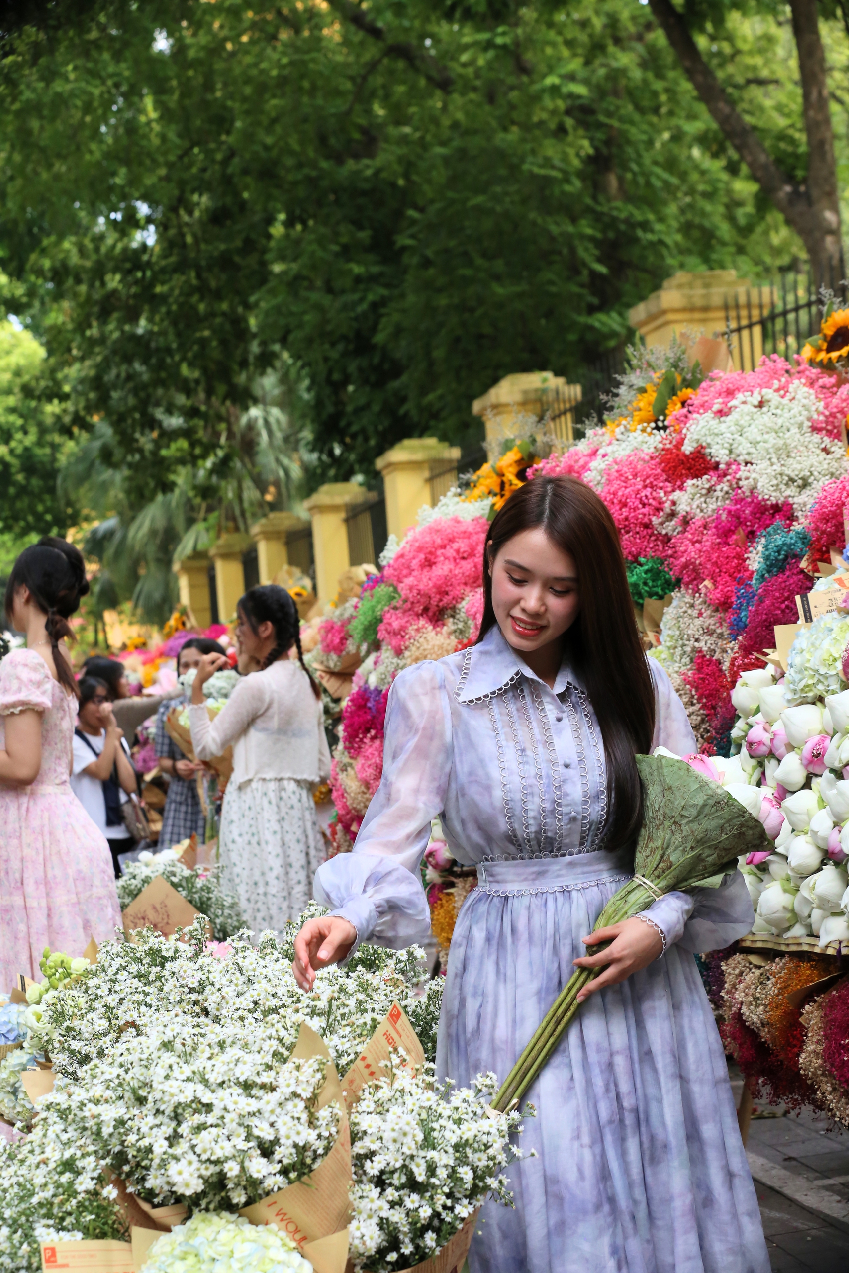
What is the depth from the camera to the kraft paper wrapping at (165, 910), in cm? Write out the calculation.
Edge pixels: (171, 885), (127, 932)
True size across the view: about 18.0 cm
Apparent size = sqrt((171 - 127)^2 + (932 - 885)^2) = 64 px
Focal length: about 1320 px
Depth = focal length * true size / apparent size = 1320 * 18.0 / 64 = 371.2 cm
